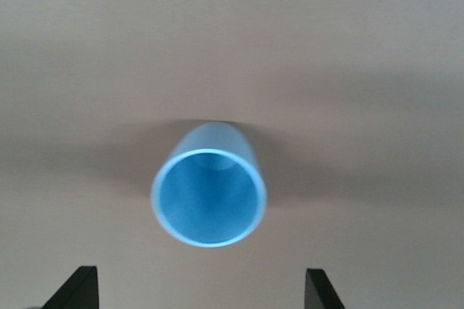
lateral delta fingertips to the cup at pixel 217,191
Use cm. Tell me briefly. From here, 0.2 centimetres to the right.
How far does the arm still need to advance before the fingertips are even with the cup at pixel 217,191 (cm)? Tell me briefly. Roughly 16.3 centimetres ahead of the tips.
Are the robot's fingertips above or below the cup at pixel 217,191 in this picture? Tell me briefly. The robot's fingertips appear below the cup at pixel 217,191 in the picture.
